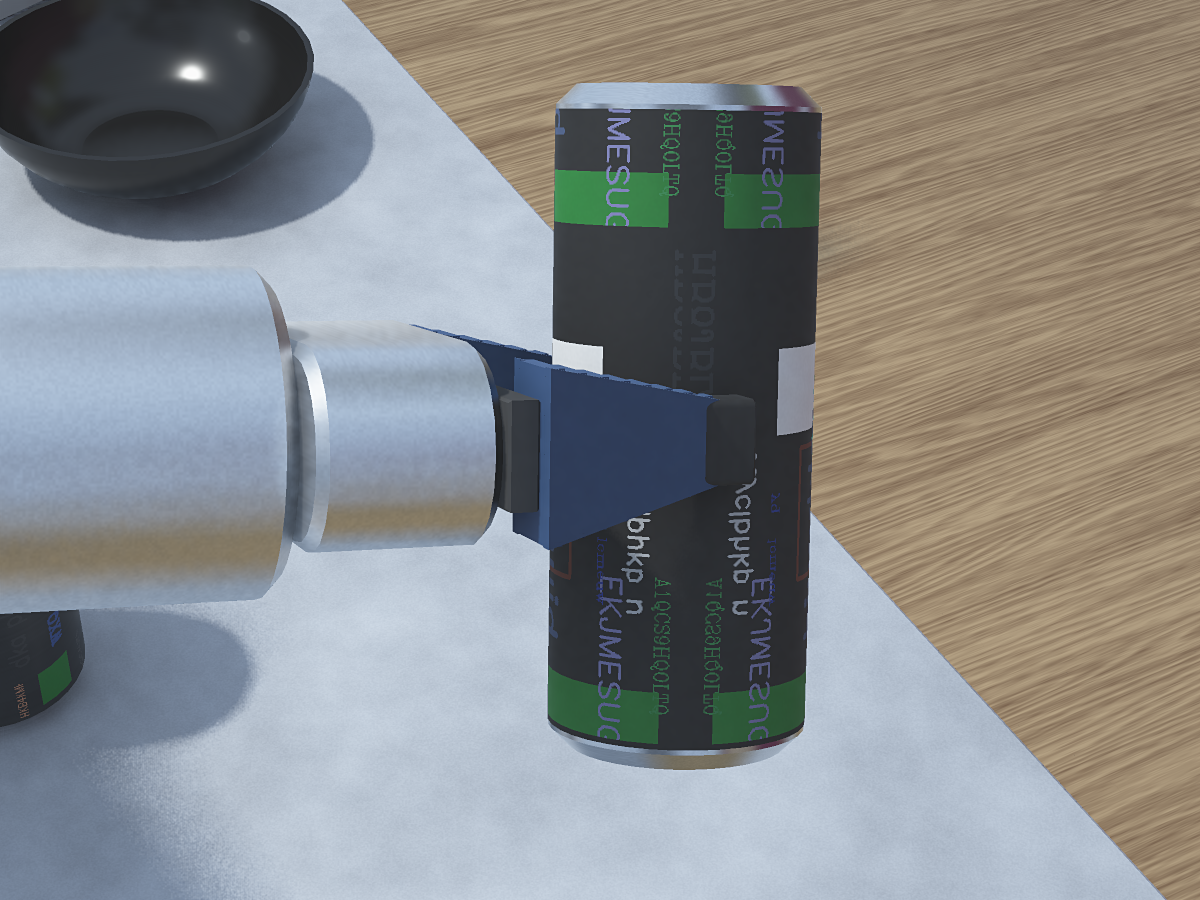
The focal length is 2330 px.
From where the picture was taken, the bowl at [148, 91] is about 113.1 centimetres away.
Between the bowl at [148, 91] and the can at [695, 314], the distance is 74.2 centimetres.
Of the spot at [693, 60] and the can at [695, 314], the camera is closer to the can at [695, 314].
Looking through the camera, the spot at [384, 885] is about 76.7 centimetres away.
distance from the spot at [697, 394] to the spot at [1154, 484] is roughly 180.1 centimetres
